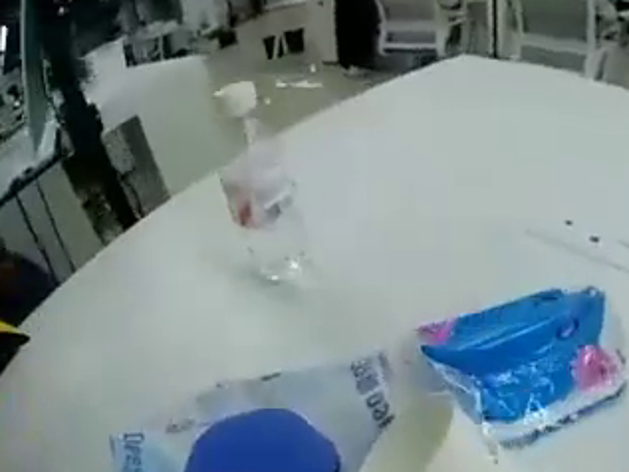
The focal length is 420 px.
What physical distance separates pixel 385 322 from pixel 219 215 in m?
0.283

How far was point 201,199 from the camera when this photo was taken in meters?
0.567

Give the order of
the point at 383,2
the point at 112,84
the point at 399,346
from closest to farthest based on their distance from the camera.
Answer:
the point at 399,346, the point at 112,84, the point at 383,2

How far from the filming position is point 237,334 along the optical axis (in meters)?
0.346

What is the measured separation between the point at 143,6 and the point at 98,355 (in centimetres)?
542.8

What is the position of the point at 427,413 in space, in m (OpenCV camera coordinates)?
(0.047, 0.077, 0.167)

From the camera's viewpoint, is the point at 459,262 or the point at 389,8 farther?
the point at 389,8

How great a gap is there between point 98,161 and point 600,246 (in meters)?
0.832

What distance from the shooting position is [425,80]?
806 millimetres

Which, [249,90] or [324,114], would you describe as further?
[324,114]

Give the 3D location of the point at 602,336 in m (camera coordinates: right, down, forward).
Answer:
(0.194, 0.064, 0.232)

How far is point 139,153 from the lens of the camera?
1.960 meters

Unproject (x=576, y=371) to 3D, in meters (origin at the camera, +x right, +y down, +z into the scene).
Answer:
(0.168, 0.086, 0.224)

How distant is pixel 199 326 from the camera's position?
36.7cm

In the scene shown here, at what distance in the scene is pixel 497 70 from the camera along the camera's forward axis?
82.7cm

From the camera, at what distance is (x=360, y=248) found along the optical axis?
15.72 inches

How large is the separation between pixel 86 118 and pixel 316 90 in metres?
2.987

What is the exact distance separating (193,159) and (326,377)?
1.956 m

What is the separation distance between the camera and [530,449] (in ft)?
0.670

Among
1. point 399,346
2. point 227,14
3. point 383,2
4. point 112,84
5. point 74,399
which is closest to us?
point 399,346

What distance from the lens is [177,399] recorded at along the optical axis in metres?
0.306

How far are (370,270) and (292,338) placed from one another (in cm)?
9.4
